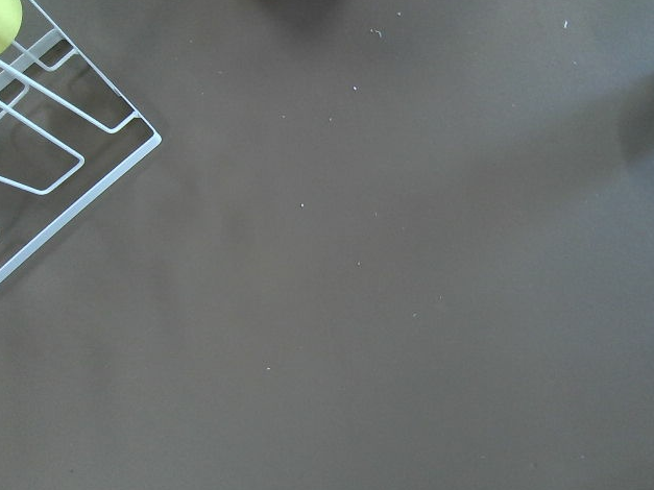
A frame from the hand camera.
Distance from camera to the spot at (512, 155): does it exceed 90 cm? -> no
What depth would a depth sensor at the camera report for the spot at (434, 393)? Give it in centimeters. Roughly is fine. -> 37
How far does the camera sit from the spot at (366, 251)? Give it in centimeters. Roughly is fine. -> 39
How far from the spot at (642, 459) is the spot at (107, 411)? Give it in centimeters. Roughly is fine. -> 41
